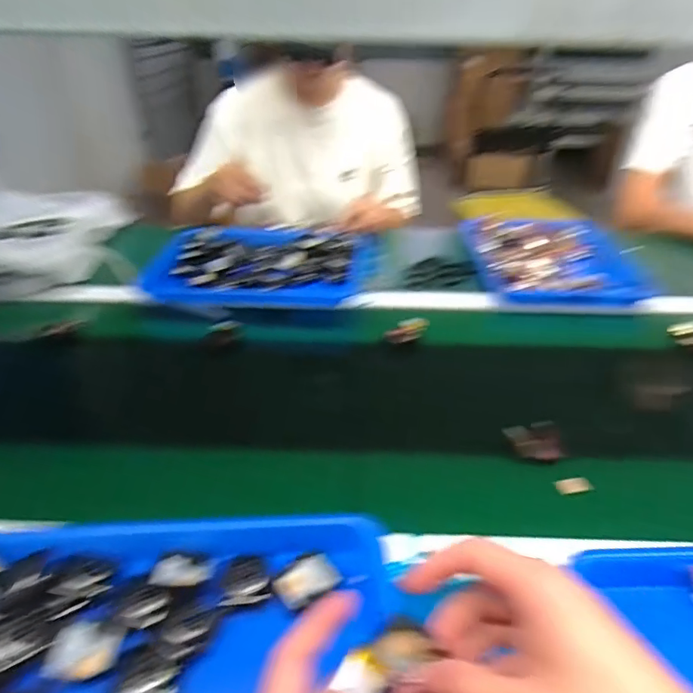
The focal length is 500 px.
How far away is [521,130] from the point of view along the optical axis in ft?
7.80

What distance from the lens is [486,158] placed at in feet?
7.99

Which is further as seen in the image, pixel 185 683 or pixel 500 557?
pixel 185 683

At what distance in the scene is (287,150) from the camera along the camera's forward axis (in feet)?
3.26

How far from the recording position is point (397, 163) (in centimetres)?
105.0

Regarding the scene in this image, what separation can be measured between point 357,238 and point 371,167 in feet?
0.80

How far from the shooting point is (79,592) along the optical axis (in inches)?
14.45

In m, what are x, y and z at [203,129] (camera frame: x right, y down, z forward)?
(-0.291, -0.441, 1.009)

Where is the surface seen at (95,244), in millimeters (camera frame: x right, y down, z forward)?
(-433, -177, 857)

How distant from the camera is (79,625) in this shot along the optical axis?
35.2cm

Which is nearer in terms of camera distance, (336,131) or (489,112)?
(336,131)

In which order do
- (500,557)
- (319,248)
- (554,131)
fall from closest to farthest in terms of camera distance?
1. (500,557)
2. (319,248)
3. (554,131)

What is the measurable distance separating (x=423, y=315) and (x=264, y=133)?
0.53 metres

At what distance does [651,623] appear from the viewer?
35.9 cm

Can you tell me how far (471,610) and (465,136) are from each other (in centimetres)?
280.4

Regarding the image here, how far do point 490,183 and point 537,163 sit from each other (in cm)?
23.4

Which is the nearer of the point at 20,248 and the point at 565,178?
the point at 20,248

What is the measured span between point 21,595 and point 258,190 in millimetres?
690

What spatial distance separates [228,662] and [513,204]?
250.9 cm

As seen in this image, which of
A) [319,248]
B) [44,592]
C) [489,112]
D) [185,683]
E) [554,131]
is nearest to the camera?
[185,683]

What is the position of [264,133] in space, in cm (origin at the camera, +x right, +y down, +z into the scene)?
(-16.2, -42.1, 97.9)

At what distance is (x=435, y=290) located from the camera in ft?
2.51

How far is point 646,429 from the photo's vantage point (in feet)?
4.15
